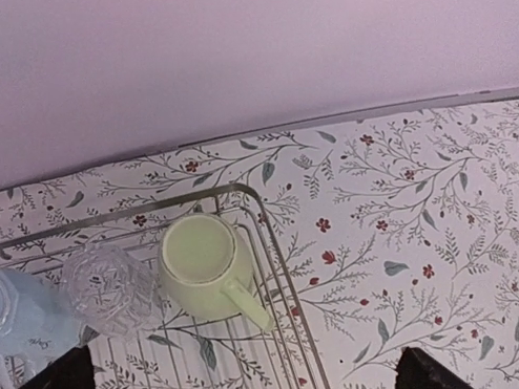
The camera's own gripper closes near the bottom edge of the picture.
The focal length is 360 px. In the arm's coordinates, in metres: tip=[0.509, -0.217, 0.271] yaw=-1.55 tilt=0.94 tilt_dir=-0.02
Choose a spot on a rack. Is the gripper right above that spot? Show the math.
Rack: pixel (227, 385)
Spot straight below the gripper: (234, 368)
Offset right in the image: about -0.007 m
Offset up in the image: about -0.018 m
Image right, in the arm's axes = (cos(yaw), sin(yaw)) = (cos(-1.55), sin(-1.55)) = (0.021, -1.000)
Image up, in the arm's axes = (-sin(yaw), cos(yaw)) = (1.000, 0.021)
Move = offset right * image right + offset up * image up = -0.007 * (0.021, -1.000) + (-0.018) * (1.000, 0.021) = (-0.018, 0.007) m
New position = tip + move = (0.509, -0.217) + (-0.018, 0.007) = (0.491, -0.210) m
Distance to move = sqrt((-0.018)^2 + 0.007^2) = 0.019 m
Lined up (within 0.02 m)? 0.019 < 0.02, so yes
